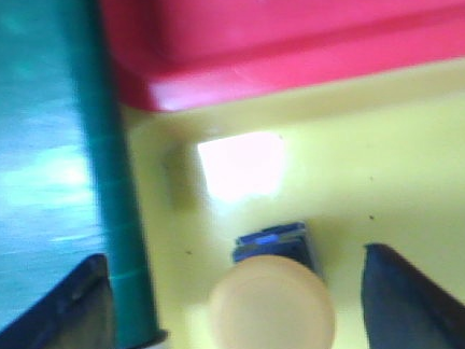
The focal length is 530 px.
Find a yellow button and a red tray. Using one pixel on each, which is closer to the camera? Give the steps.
Yellow button: at (272, 319), depth ≈ 15.7 cm
Red tray: at (198, 39), depth ≈ 24.1 cm
Comparison: 15.7 < 24.1
Closer to the camera: yellow button
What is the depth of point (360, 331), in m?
0.226
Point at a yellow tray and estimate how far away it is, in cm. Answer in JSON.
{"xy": [447, 163], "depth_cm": 22.4}
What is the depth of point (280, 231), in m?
0.228
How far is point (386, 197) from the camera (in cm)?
22.6
